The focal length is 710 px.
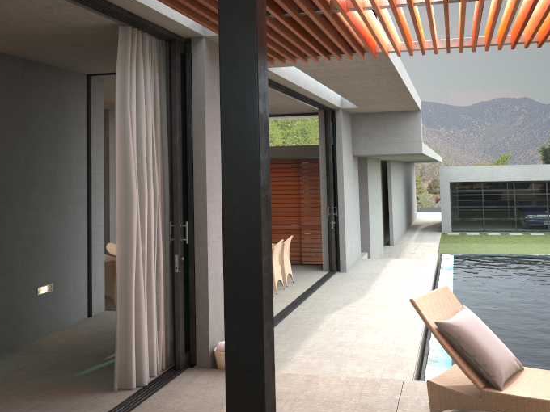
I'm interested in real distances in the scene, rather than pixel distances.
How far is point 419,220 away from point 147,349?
32980 mm

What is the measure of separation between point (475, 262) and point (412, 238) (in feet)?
40.8

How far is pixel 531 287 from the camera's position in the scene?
12.5m

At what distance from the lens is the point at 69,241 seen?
8.29 m

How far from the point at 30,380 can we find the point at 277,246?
628cm

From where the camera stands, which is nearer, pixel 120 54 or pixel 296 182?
pixel 120 54

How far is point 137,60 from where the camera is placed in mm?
5942

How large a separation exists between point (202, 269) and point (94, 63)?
284 centimetres

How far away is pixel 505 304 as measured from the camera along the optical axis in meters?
10.9

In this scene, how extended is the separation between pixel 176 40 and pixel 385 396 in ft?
11.2

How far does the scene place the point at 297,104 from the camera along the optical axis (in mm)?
13297

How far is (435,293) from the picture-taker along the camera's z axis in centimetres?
544

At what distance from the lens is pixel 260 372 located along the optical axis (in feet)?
7.16

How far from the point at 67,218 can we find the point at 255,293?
21.3 ft

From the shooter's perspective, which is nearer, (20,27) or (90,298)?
(20,27)

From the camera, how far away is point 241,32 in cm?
214

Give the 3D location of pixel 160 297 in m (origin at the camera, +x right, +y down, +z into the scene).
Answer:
(-1.00, 0.79, 6.32)

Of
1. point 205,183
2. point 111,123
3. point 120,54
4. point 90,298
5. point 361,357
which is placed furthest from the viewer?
point 111,123

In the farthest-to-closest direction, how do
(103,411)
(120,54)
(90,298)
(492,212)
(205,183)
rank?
(492,212), (90,298), (205,183), (120,54), (103,411)

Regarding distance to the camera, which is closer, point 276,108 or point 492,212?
point 276,108

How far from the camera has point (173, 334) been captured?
21.7 feet

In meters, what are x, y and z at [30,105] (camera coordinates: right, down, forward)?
(-2.60, -1.06, 7.43)

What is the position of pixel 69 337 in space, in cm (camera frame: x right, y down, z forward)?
(-218, 138, 771)
